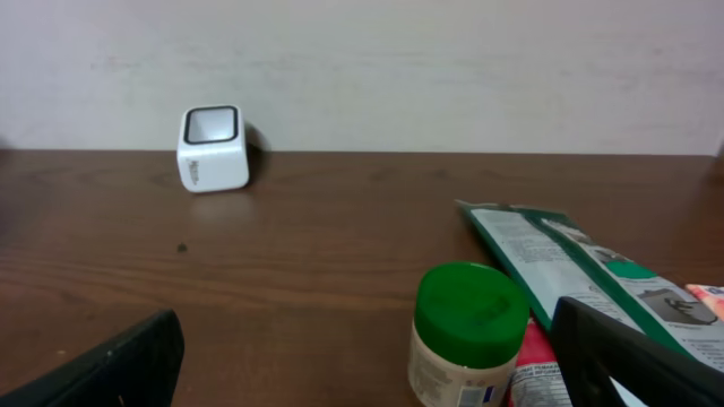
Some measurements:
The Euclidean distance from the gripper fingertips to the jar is 13.6 cm.
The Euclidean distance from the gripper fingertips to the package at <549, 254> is 27.3 cm.
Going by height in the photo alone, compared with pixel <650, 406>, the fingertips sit higher.
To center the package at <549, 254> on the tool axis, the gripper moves 16.2 cm right and 10.0 cm down.
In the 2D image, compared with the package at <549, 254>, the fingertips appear lower.
